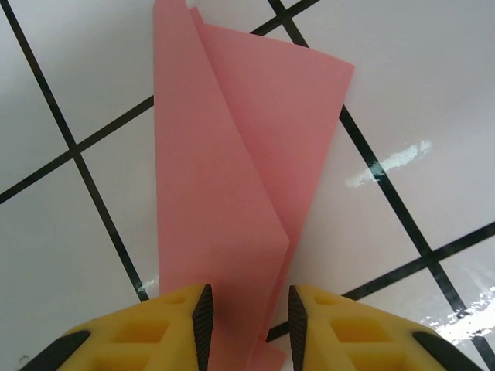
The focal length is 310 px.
How far are the pincers' tips from the folded pink-red paper near <225, 171>?
(A) 30 millimetres (B) 71 millimetres (C) 19 millimetres (D) 46 millimetres
Answer: D
